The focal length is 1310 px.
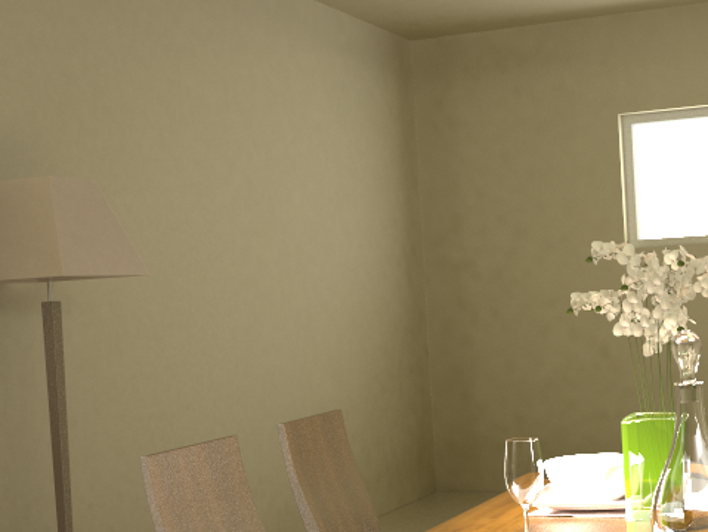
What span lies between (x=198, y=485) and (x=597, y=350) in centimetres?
569

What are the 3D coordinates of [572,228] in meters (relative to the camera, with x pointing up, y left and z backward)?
(0.24, -1.39, -8.25)

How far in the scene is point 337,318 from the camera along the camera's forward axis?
7.47m

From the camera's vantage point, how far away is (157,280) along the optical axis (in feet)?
19.3

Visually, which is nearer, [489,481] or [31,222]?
[31,222]

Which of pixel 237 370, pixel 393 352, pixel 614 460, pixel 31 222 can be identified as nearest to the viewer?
pixel 614 460

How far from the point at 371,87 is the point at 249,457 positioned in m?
2.67

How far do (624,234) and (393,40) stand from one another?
1925mm

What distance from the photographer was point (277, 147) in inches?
274

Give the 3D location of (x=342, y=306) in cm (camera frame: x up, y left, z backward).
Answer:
(-23, 6, -754)

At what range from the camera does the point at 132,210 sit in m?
5.74

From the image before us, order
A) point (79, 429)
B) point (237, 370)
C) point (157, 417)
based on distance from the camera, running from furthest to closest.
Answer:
point (237, 370)
point (157, 417)
point (79, 429)

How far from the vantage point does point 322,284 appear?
733cm

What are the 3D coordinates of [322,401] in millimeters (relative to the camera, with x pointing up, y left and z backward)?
(-746, 169, -7241)

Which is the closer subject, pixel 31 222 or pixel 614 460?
pixel 614 460

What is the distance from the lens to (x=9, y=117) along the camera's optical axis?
507 centimetres

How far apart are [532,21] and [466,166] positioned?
102 centimetres

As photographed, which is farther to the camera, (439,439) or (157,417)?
(439,439)

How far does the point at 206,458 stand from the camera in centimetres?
285

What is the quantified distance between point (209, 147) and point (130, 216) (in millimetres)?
757

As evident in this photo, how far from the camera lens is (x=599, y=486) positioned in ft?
9.54

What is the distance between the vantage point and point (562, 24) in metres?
8.28

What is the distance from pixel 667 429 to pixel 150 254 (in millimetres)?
3658
